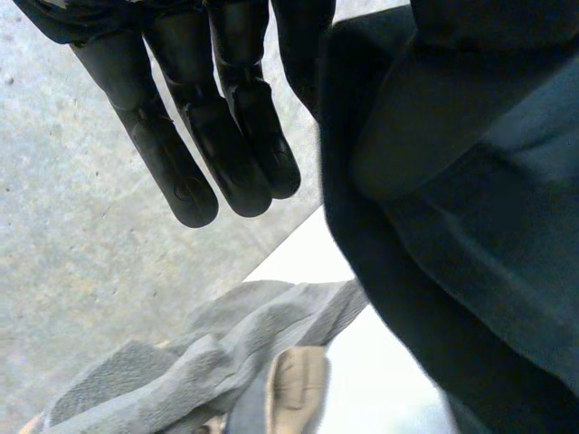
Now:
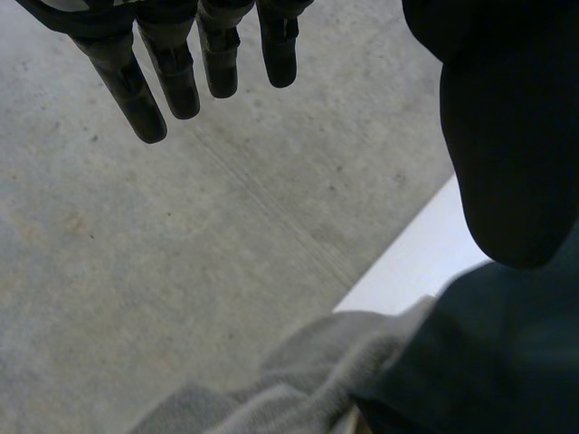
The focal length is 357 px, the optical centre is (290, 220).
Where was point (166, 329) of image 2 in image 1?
[90, 286]
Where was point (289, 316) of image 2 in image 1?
[211, 276]
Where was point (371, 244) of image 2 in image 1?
[289, 217]
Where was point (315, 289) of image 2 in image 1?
[236, 254]
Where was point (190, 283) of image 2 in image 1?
[116, 243]
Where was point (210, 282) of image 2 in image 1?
[137, 243]
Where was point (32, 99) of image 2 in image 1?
out of view
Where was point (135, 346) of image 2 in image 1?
[55, 302]
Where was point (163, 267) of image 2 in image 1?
[88, 225]
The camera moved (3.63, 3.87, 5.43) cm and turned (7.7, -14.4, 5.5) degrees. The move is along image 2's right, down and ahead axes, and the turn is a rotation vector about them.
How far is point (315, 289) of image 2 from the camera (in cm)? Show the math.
Same point in image 1: (236, 254)
Lens distortion: small
Corrected for the turn = (236, 254) rotated by (-7.7, 14.4, -5.5) degrees = (332, 304)
Disparity in x = 332 - 315 = 17 px
Pixels from centre = 332 - 290 = 42 px
Depth = (focal length * move right - pixels from centre * move ahead) / disparity = (357 * 3.63 - 42 * 5.43) / 17 = (1295.91 - 228.06) / 17 = 1067.85 / 17 = 62.8 cm
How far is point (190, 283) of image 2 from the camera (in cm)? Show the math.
Same point in image 1: (116, 243)
Lens distortion: small
Corrected for the turn = (116, 243) rotated by (-7.7, 14.4, -5.5) degrees = (219, 300)
Disparity in x = 219 - 190 = 29 px
Pixels from centre = 219 - 290 = -71 px
Depth = (focal length * move right - pixels from centre * move ahead) / disparity = (357 * 3.63 - (-71) * 5.43) / 29 = (1295.91 - (-385.53)) / 29 = 1681.44 / 29 = 58.0 cm
